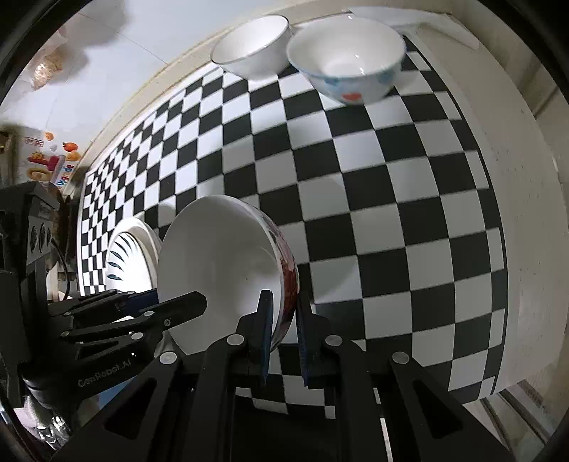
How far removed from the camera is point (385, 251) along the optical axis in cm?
17.6

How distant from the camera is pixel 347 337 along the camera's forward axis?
184 millimetres

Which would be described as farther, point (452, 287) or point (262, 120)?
point (262, 120)

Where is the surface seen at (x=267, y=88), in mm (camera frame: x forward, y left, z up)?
(232, 20, 198)

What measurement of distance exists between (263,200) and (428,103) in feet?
0.69

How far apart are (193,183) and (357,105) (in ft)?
0.72

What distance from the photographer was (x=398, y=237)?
172 mm

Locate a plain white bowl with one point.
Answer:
[254,46]

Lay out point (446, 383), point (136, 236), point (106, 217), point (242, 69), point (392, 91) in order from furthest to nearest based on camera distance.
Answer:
1. point (106, 217)
2. point (136, 236)
3. point (242, 69)
4. point (392, 91)
5. point (446, 383)

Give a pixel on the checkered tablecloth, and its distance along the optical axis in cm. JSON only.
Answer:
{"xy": [373, 199], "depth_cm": 18.2}

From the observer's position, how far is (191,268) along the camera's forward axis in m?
0.18

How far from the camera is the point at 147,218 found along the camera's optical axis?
0.996ft

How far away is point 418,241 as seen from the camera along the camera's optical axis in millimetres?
165

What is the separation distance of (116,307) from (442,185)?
0.31 m

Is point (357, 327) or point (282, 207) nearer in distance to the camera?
point (357, 327)

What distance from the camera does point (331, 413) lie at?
181mm

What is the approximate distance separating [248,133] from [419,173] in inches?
7.64

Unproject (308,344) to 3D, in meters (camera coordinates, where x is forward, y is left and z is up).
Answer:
(0.076, -0.009, -0.039)

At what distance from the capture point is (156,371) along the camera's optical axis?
55mm
